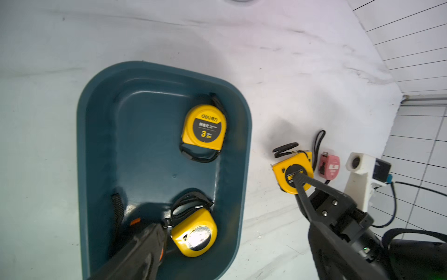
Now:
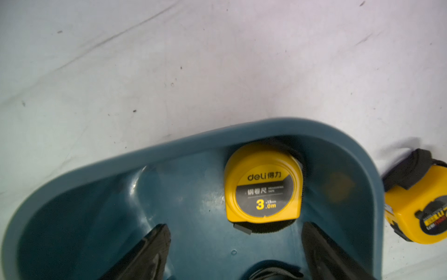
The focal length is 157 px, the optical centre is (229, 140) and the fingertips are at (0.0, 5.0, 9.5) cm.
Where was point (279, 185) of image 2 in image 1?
[215, 125]
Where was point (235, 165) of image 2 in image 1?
[194, 109]
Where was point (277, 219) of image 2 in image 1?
[209, 147]
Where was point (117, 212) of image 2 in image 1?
[107, 117]
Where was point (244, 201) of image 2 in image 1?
[196, 128]
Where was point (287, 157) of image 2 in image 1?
[221, 114]
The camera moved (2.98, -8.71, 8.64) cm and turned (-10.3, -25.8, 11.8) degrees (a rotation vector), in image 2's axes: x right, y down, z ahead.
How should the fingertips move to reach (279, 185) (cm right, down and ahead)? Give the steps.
Match in image 1: (215, 125)
Lens distortion: small
Without the rotation = (215, 125) rotated by (10.3, 25.8, -11.8) degrees = (282, 89)
Parallax in y = 89 − 185 = -96 px
Pixels from centre = 89 − 140 = -51 px
Depth = (focal length × move down − pixels from centre × move ahead) / parallax = (157 × (-8.71) − (-51) × 8.64) / (-96) = (-1367.47 − (-440.64)) / (-96) = -926.83 / (-96) = 9.7 cm
Right of the camera ≈ 3.0 cm
Down from the camera ≈ 2.6 cm
From the fingertips = (right, down, depth) − fingertips = (3.0, 2.6, 9.7) − (0.0, 5.0, 9.5) = (3.0, -2.4, 0.2) cm
Is that point where the fingertips would close? no
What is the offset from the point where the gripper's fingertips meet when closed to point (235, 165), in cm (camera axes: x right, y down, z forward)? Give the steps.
Match in image 1: (194, 109)
Lens distortion: small
Without the rotation = (194, 109) rotated by (10.3, 25.8, -11.8) degrees = (257, 79)
Parallax in y = 79 − 165 = -86 px
Pixels from centre = 79 − 140 = -61 px
Depth = (focal length × move down − pixels from centre × move ahead) / parallax = (157 × (-8.71) − (-61) × 8.64) / (-86) = (-1367.47 − (-527.04)) / (-86) = -840.43 / (-86) = 9.8 cm
Right of the camera = (x − centre x) × depth / focal length = (235 − 229) × 9.8 / 157 = 0.4 cm
Down from the camera = (y − centre y) × depth / focal length = (165 − 140) × 9.8 / 157 = 1.6 cm
From the fingertips = (right, down, depth) − fingertips = (0.4, 1.6, 9.8) − (0.0, 5.0, 9.5) = (0.4, -3.4, 0.3) cm
Is that point where the fingertips would close? no
